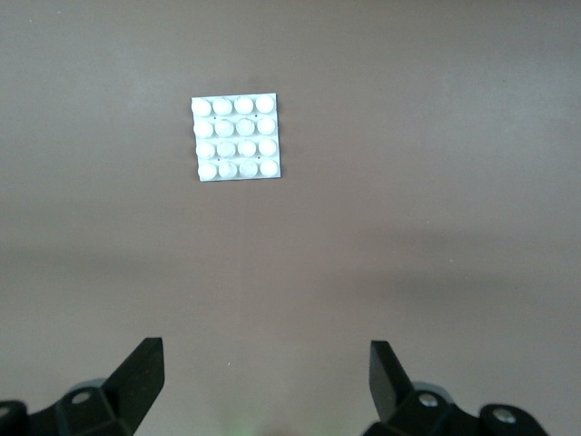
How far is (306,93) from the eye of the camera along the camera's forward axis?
0.535m

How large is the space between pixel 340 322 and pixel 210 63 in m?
0.472

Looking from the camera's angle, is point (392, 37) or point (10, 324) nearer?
point (392, 37)

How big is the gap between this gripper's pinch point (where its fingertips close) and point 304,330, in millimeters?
475

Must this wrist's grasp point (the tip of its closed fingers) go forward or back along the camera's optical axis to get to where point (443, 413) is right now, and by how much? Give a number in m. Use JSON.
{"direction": "back", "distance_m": 0.065}

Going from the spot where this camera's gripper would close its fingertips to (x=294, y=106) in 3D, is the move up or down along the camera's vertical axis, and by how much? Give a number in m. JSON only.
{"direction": "up", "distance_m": 0.233}

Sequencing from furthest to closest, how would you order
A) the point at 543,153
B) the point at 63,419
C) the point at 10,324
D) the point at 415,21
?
the point at 10,324 → the point at 543,153 → the point at 415,21 → the point at 63,419

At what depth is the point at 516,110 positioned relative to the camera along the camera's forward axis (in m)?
0.537

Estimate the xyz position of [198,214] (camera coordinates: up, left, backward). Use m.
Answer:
(0.008, 0.155, -0.575)

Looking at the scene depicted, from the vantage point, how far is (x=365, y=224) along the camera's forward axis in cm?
57.7

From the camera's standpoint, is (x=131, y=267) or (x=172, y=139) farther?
(x=131, y=267)

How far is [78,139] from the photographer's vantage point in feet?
1.806

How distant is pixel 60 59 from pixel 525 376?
3.094 ft

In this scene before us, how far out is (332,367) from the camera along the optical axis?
63.3 centimetres

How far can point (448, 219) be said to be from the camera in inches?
22.58

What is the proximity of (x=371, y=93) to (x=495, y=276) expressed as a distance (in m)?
0.371

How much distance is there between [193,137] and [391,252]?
1.215 ft

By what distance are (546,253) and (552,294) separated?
0.251 feet

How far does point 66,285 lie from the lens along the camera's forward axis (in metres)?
0.603

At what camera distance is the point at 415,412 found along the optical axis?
99 mm

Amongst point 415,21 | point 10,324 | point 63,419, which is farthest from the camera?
point 10,324

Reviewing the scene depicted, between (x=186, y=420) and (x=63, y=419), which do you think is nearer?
(x=63, y=419)

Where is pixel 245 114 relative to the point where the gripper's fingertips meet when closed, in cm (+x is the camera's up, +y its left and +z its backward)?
(21.8, 6.1, -36.7)

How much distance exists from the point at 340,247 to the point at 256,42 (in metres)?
0.344

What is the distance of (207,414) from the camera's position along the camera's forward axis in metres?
0.657

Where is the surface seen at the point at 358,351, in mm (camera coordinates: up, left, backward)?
(-235, -117, -626)

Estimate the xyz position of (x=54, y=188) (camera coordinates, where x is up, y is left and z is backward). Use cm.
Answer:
(5.0, 38.9, -56.7)
